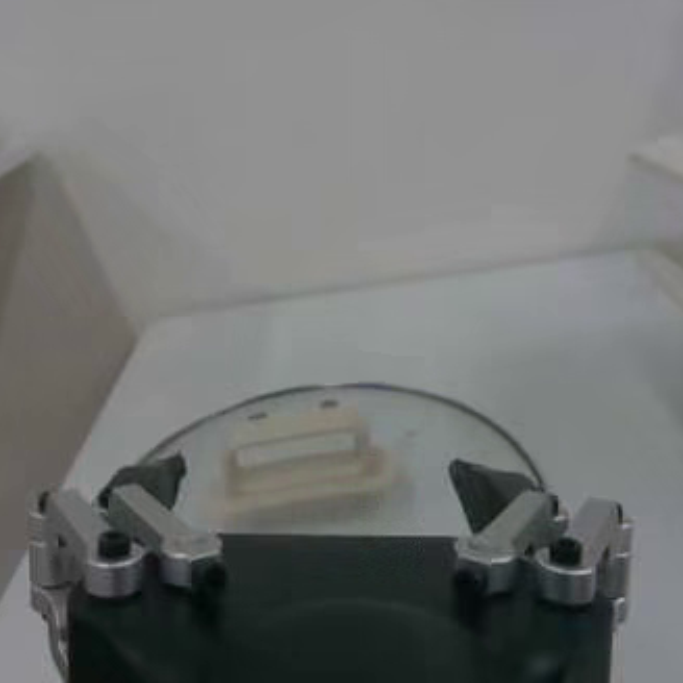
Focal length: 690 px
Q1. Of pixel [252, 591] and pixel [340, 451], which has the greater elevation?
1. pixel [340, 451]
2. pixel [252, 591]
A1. 2.

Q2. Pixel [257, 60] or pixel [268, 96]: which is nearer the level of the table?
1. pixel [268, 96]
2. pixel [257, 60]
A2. 1.

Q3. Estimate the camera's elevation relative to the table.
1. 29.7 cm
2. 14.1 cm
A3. 1.

